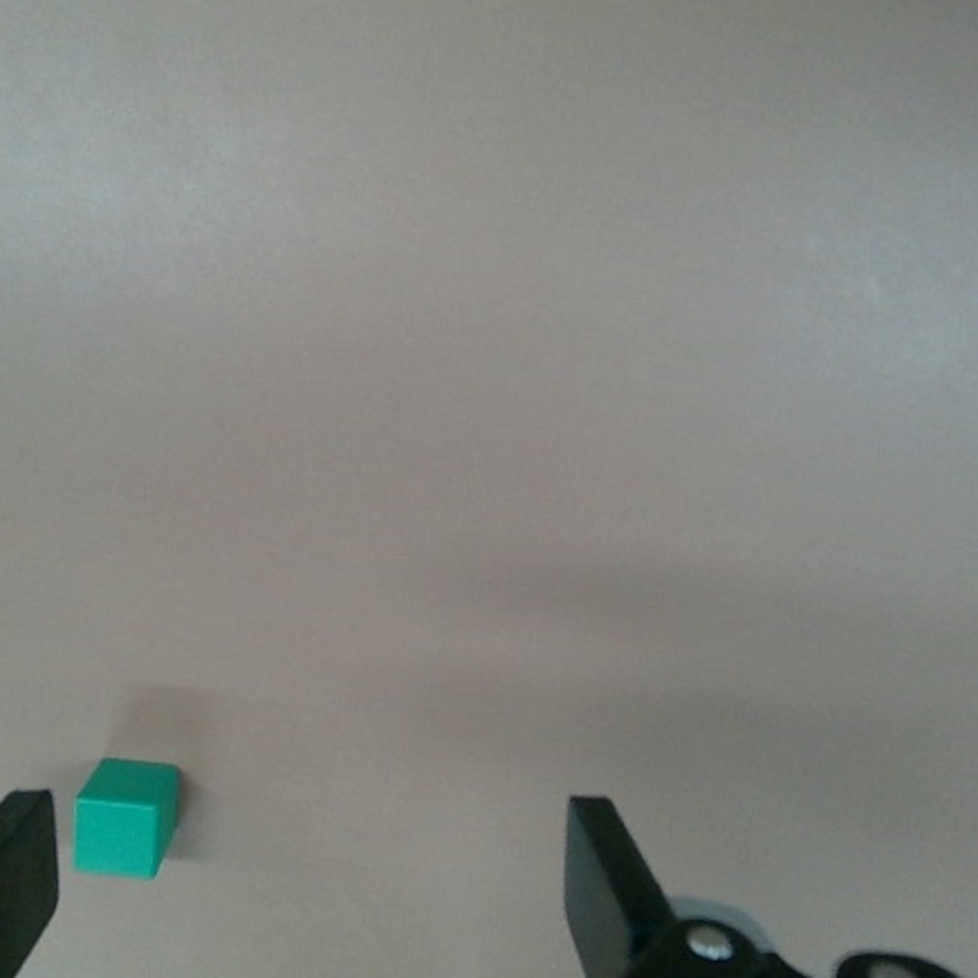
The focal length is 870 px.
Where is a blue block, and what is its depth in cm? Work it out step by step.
Position in the image: (126, 810)
Edge pixels: (121, 873), (130, 761)
Apparent size = sqrt((130 - 121)**2 + (873 - 761)**2) = 112 px
Actual size ~ 6.5 cm
Distance from the camera = focal length * actual size / apparent size = 870 * 6.5 / 112 = 50.5 cm
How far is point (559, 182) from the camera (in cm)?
47.9
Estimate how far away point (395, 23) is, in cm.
46.4
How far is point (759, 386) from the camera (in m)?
0.499
